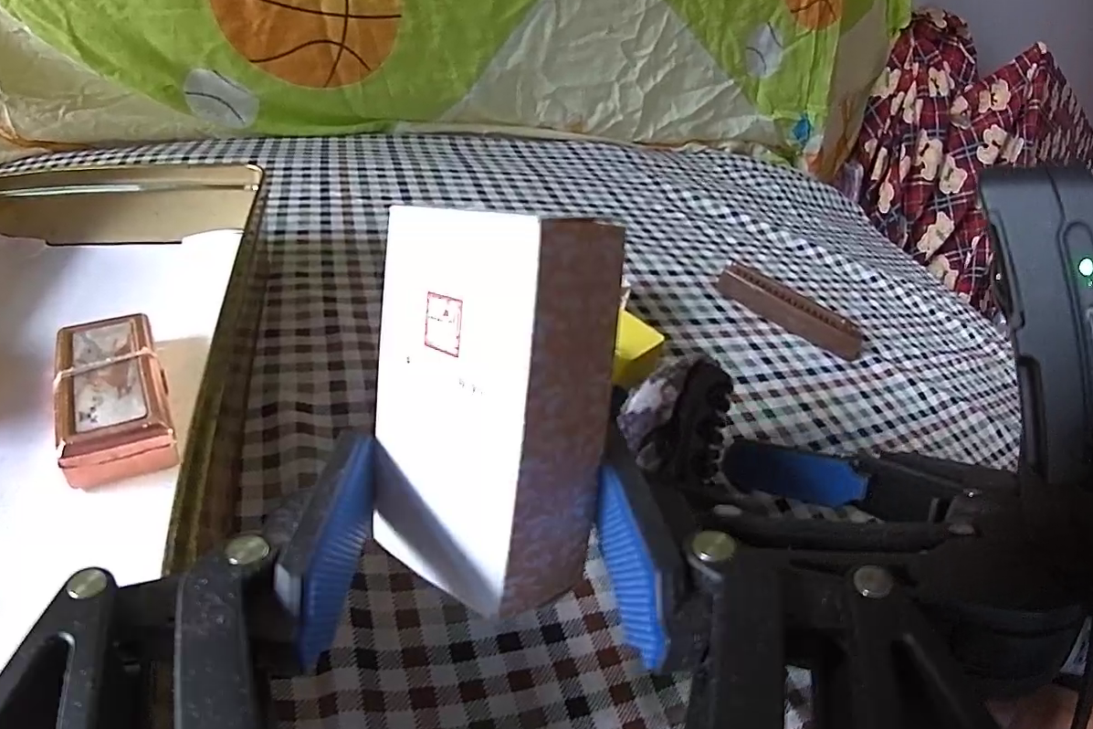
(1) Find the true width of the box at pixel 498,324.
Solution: roughly 4.5 cm
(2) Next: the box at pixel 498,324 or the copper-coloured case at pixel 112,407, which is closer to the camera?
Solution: the box
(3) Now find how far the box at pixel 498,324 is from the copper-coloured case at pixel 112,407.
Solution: roughly 14.4 cm
